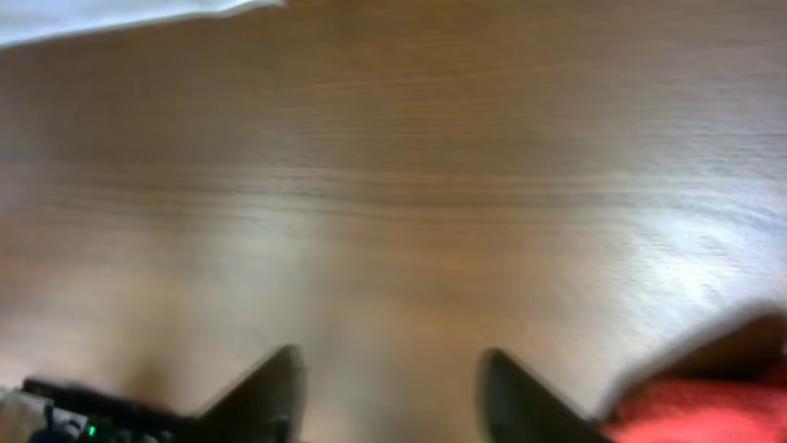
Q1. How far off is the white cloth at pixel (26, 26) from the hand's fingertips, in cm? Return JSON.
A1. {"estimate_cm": 24.6}

